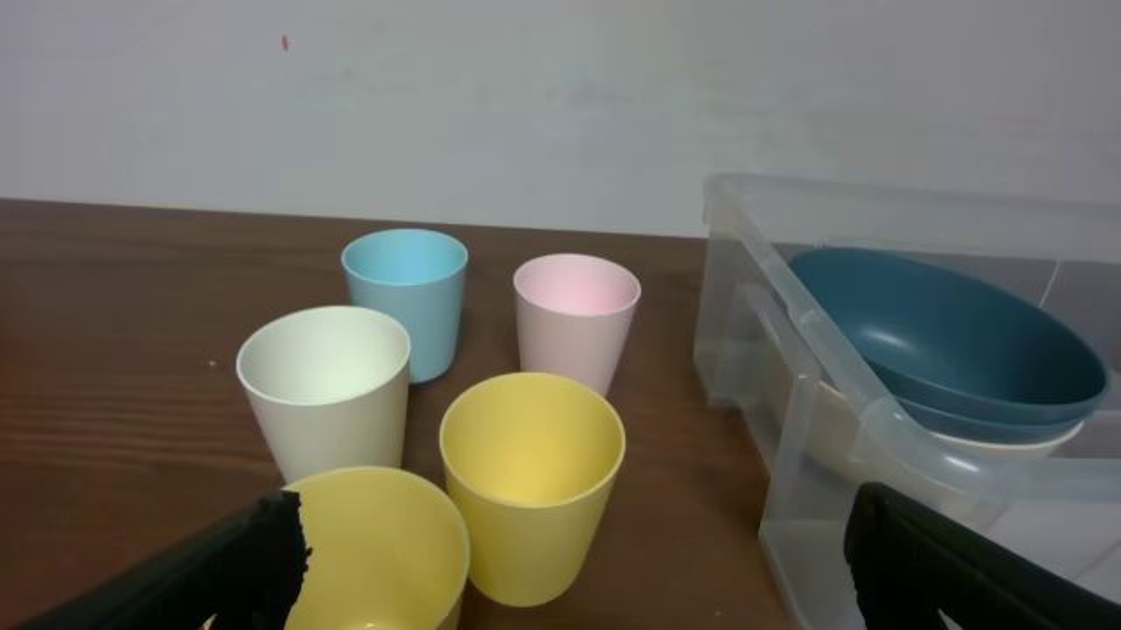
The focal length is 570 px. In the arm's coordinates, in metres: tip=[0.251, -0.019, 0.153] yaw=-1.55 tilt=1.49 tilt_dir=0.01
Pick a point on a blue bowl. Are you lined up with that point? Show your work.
Blue bowl: at (971, 356)
Spot straight below the gripper: below the picture
Error right in the picture ≈ 0.274 m
Error up in the picture ≈ 0.232 m
Picture right, in the arm's axes = (cos(yaw), sin(yaw)) = (cos(-1.55), sin(-1.55)) = (0.021, -1.000)
Picture up, in the arm's axes = (-sin(yaw), cos(yaw)) = (1.000, 0.021)
Move = error right × picture right + error up × picture up = 0.274 × (0.021, -1.000) + 0.232 × (1.000, 0.021) = (0.238, -0.269) m
New position = tip + move = (0.251, -0.019) + (0.238, -0.269) = (0.489, -0.288) m
Length of the move = √(0.238² + (-0.269)²) = 0.359 m
Lined up (within 0.02 m)? 0.359 ≥ 0.02, so no
